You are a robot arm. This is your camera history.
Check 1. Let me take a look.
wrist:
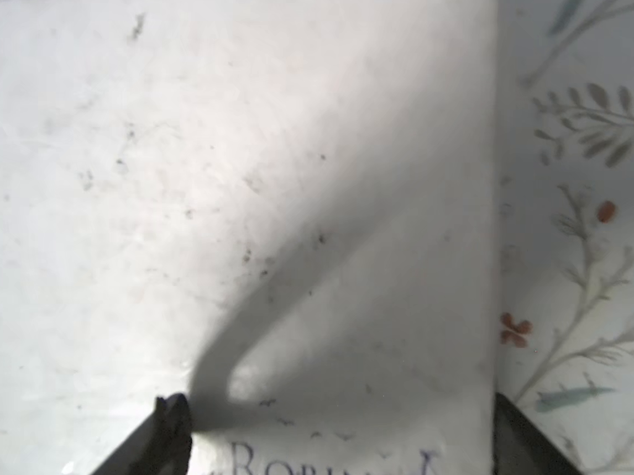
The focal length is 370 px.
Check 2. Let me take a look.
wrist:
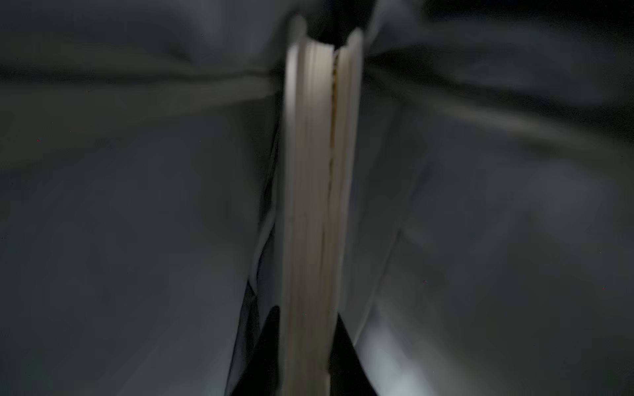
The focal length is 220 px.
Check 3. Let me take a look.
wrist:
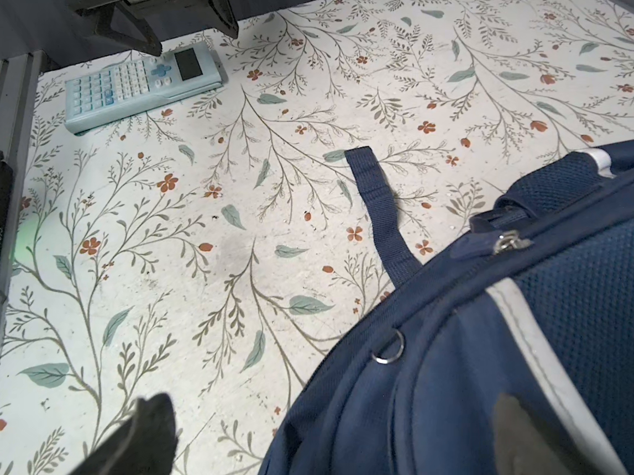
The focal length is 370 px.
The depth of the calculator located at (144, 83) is 15.8 in.
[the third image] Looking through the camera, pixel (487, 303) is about 5.2 in away.
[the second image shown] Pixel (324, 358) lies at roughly 3.1 in from the camera.
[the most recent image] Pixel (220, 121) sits 15.2 in from the camera.
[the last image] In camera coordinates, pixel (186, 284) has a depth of 11.5 in.
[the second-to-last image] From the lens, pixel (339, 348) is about 2.8 in away.
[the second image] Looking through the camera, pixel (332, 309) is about 3.4 in away.
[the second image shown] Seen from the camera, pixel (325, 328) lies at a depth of 3.1 in.
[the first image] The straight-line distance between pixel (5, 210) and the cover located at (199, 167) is 2.2 in.
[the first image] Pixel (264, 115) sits 3.3 in from the camera.
